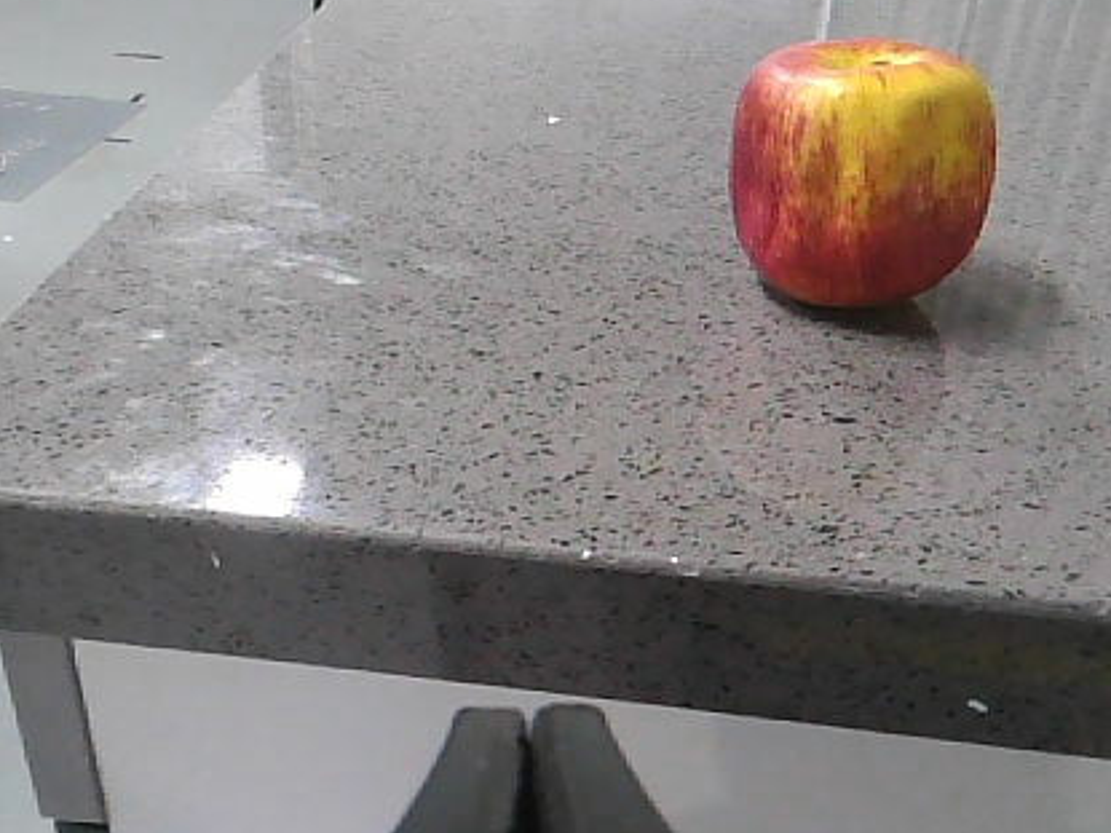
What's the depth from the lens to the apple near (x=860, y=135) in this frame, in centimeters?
Around 33.7 cm.

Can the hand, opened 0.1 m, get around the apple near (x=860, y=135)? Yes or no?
Yes

